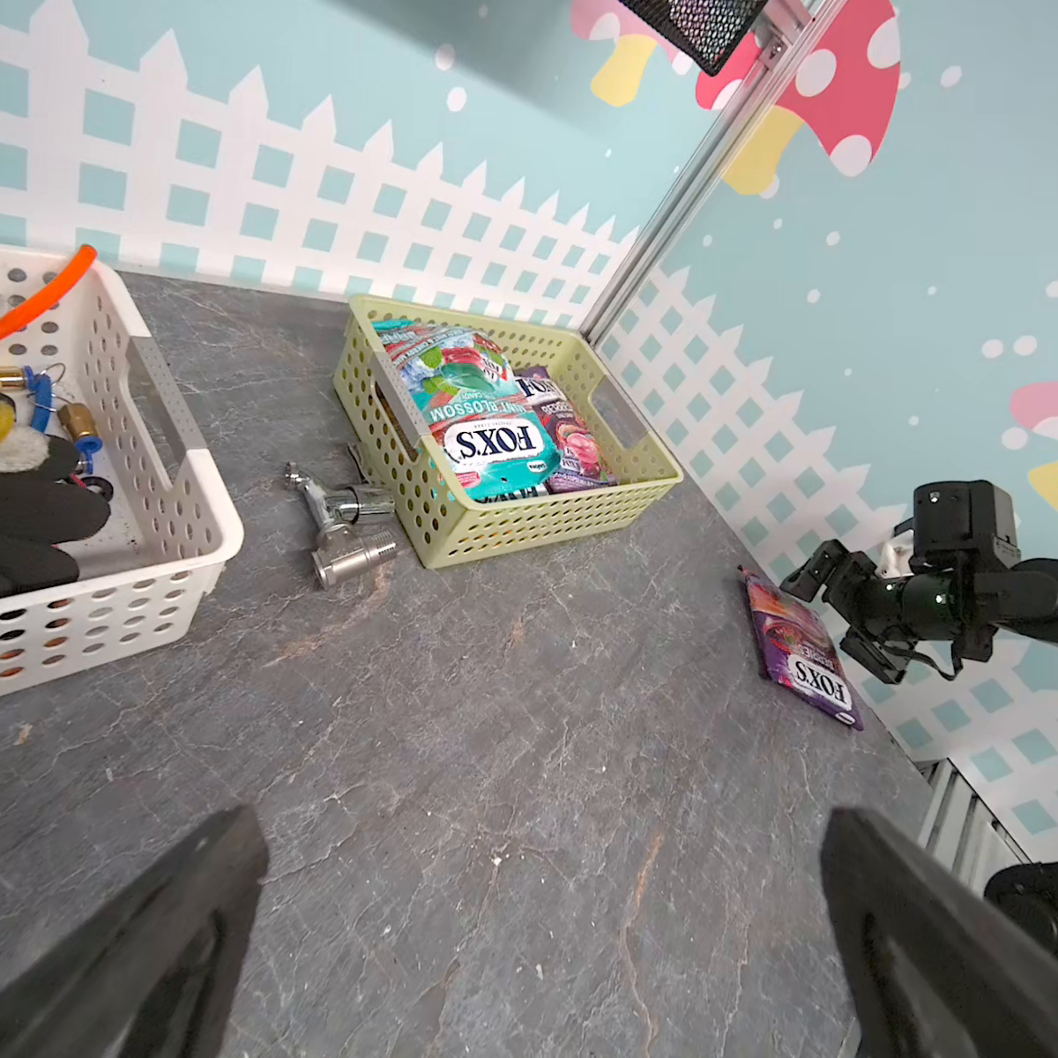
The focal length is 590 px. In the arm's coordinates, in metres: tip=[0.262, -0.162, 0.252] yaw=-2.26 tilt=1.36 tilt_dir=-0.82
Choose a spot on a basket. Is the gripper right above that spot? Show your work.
Basket: at (456, 531)
Spot straight below the gripper: below the image
Gap right in the image ≈ 0.044 m
Gap up in the image ≈ 0.266 m
Image right, in the arm's axes = (cos(yaw), sin(yaw)) = (cos(-2.26), sin(-2.26)) = (-0.636, -0.772)
Image up, in the arm's axes = (-sin(yaw), cos(yaw)) = (0.772, -0.636)
Move = gap right × image right + gap up × image up = 0.044 × (-0.636, -0.772) + 0.266 × (0.772, -0.636) = (0.177, -0.203) m
Target = tip + move = (0.262, -0.162) + (0.177, -0.203) = (0.439, -0.365) m
Distance to move = √(0.177² + (-0.203)²) = 0.269 m
Lined up (within 0.02 m)? 0.269 ≥ 0.02, so no
